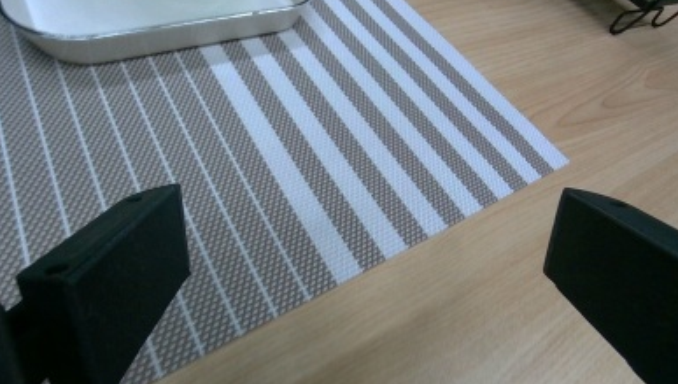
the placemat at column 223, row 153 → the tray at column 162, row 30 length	67 mm
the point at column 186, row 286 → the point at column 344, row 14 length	191 mm
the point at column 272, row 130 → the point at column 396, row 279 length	85 mm
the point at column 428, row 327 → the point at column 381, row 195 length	57 mm
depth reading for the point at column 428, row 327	138 mm
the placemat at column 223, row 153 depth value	160 mm
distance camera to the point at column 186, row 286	127 mm
